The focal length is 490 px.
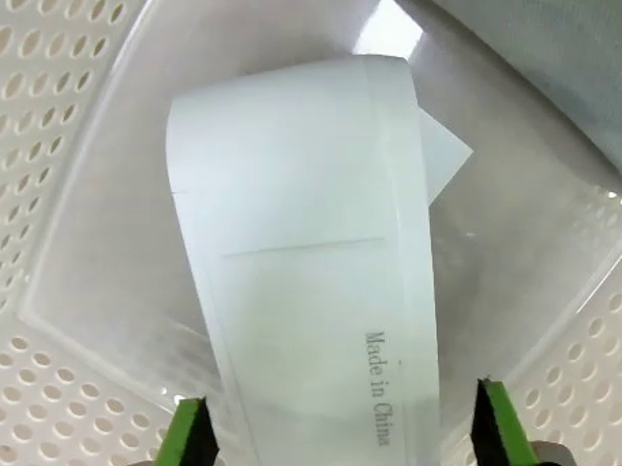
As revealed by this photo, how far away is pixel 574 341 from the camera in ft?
0.54

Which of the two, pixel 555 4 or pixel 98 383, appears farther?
pixel 98 383

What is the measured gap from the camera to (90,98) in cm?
15.1

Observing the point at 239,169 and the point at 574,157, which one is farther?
the point at 574,157

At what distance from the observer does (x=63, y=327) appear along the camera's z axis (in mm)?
187

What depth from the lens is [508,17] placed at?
0.11 m

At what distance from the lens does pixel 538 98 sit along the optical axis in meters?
0.15

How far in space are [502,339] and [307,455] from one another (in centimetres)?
9.1

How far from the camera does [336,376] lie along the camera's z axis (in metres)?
0.12

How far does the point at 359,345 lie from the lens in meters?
0.12

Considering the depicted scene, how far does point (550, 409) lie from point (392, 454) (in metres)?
0.07

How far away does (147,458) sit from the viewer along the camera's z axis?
0.552 feet

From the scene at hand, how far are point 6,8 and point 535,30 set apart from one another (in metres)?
0.13

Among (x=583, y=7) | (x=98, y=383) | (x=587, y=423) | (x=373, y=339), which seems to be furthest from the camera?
(x=98, y=383)

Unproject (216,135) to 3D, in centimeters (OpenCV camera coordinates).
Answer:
(-2.1, -2.1, 10.5)

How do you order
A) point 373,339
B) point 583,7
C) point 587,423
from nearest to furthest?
point 583,7 < point 373,339 < point 587,423

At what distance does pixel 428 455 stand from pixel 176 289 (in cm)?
10.7

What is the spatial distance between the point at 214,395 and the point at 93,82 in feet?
0.42

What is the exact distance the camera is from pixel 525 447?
0.323 feet

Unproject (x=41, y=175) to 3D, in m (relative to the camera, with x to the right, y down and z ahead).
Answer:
(-0.092, -0.021, 0.151)

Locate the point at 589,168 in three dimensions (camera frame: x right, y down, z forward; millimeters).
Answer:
(97, -24, 153)

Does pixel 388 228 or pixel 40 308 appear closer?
pixel 388 228

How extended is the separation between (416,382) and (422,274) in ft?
0.09
